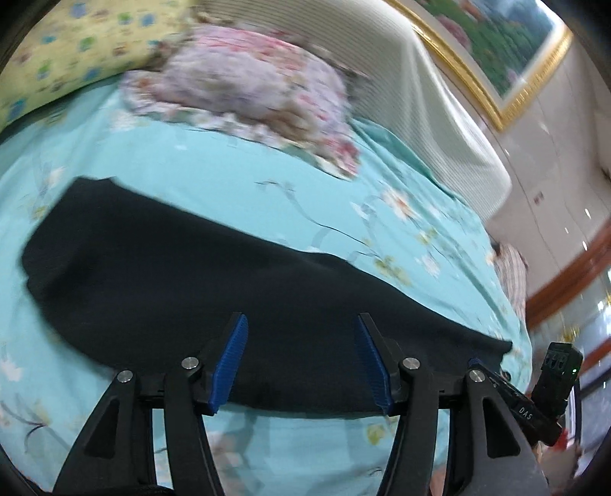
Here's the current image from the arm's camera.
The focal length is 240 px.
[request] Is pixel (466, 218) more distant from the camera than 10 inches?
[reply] yep
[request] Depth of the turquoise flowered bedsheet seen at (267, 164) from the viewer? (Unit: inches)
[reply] 12.6 inches
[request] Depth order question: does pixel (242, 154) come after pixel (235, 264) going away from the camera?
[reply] yep
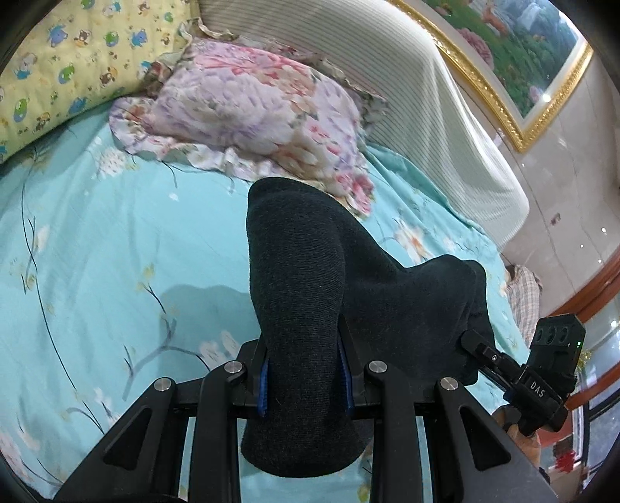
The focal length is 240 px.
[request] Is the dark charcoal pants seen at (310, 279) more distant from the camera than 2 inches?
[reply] yep
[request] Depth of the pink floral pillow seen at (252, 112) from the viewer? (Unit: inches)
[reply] 11.4 inches
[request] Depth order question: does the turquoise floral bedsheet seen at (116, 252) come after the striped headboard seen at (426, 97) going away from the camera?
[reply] nope
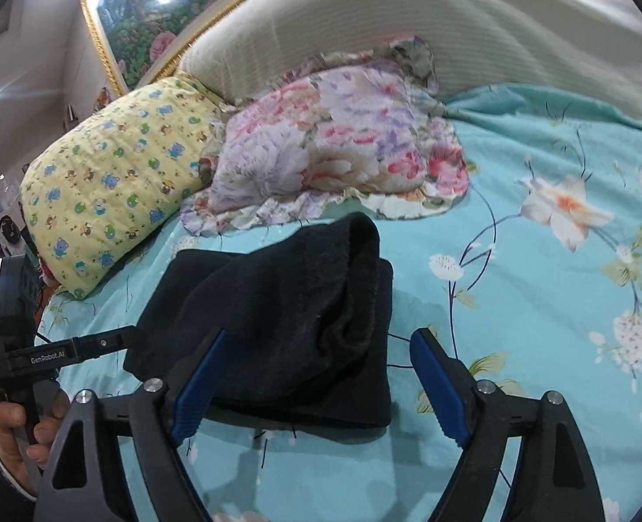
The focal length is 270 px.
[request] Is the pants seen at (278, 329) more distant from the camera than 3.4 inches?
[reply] yep
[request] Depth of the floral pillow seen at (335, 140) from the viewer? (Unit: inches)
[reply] 12.6 inches
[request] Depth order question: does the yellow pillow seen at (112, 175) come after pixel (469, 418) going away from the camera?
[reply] yep
